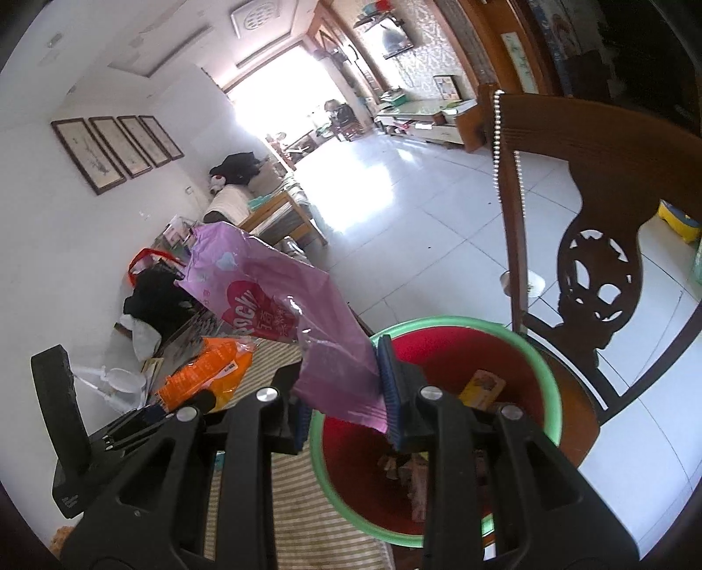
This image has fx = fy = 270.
Measure how far the orange bag near column 206, row 372 and the point at column 192, row 207 are from each other.
1: 2.60 meters 2: 5.28 meters
1: 2.60 meters
Who is nearer to the camera, the point at column 550, row 316 or the orange bag near column 206, row 372?
1: the orange bag near column 206, row 372 2: the point at column 550, row 316
1: the orange bag near column 206, row 372
Which is at a greater distance from the camera, the point at column 192, row 207 or the point at column 398, row 121?
1: the point at column 398, row 121 2: the point at column 192, row 207
1: the point at column 398, row 121
How far away does the point at column 120, row 265 sit from the point where this was shot?
1: 1.89 meters 2: 1.07 meters
2: 1.07 meters
Which one is closer to the lens, the point at column 340, row 230 or the point at column 536, row 380, in this image?
1: the point at column 536, row 380 2: the point at column 340, row 230
1: the point at column 536, row 380
Work out how far the point at column 550, row 316 is from the point at column 419, row 173.
1: 1.81 meters 2: 3.62 meters 3: 5.12 meters 4: 2.56 meters
1: 1.81 meters
How far from the camera would you say the point at column 419, row 173 is?
1: 1.20 meters 2: 2.31 meters
2: 2.31 meters
